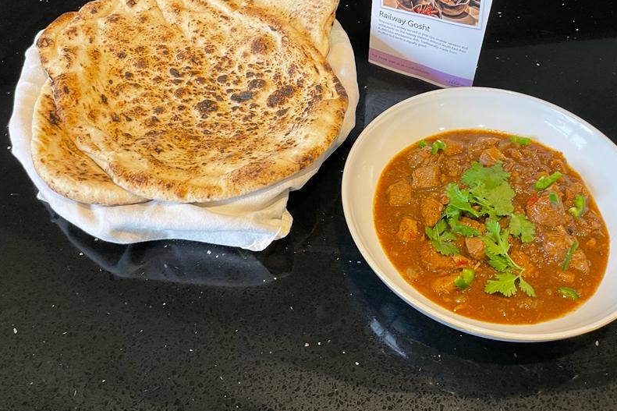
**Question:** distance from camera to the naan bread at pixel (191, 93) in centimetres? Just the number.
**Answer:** 77.9

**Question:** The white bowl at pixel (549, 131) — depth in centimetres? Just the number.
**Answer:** 75.4

